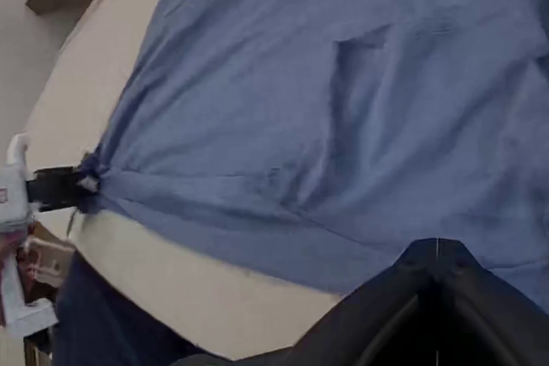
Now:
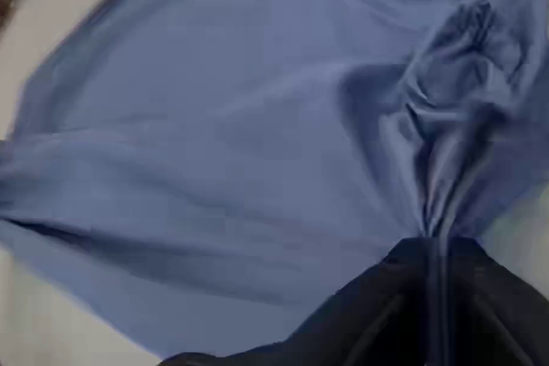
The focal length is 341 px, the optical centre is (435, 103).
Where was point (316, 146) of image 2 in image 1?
out of view
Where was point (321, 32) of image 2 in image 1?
out of view
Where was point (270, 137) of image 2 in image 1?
out of view
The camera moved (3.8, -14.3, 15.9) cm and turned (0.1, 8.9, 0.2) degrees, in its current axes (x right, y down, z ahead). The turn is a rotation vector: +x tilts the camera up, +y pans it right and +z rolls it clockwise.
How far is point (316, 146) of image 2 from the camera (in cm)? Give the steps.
Same point in image 1: out of view, so can't triangulate
Depth by eye ≈ 15.9 cm
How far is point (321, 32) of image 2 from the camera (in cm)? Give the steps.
Same point in image 1: out of view, so can't triangulate
Depth by eye ≈ 18.4 cm
